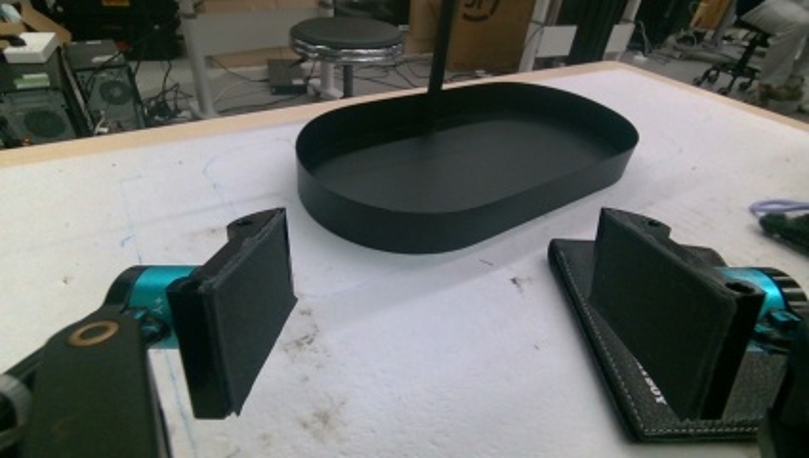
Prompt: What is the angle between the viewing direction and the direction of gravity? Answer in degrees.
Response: 53°

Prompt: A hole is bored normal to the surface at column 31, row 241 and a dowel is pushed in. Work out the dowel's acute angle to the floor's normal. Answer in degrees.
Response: 0°

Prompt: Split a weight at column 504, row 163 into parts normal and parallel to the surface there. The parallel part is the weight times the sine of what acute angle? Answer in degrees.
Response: 2°

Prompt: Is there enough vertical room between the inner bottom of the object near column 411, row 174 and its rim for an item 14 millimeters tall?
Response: yes

